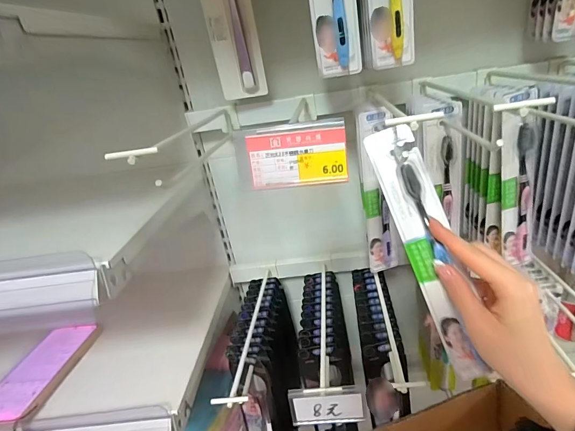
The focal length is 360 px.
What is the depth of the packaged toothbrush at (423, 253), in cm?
32.6
